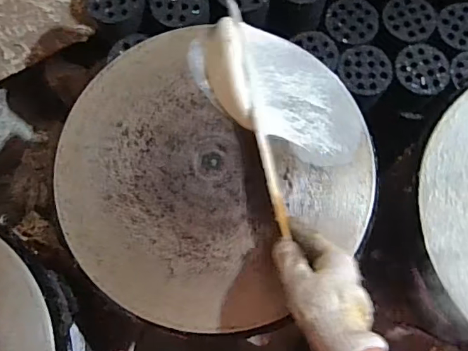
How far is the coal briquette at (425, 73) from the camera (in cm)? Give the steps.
Edges: (395, 69), (449, 69)
True size ~ 10.4 cm
Apparent size = 449 - 395 = 54 px
Focal length ~ 470 px
Depth = focal length * true size / apparent size = 470 * 10.4 / 54 = 90.5 cm
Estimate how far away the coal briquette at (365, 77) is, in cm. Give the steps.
Edges: (343, 52), (378, 99)
True size ~ 11.1 cm
Apparent size = sqrt((378 - 343)**2 + (99 - 52)**2) = 59 px
Depth = focal length * true size / apparent size = 470 * 11.1 / 59 = 88.4 cm
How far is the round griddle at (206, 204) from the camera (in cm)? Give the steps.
Edges: (53, 180), (376, 180)
True size ~ 39.2 cm
Apparent size = 376 - 53 = 323 px
Depth = focal length * true size / apparent size = 470 * 39.2 / 323 = 57.0 cm
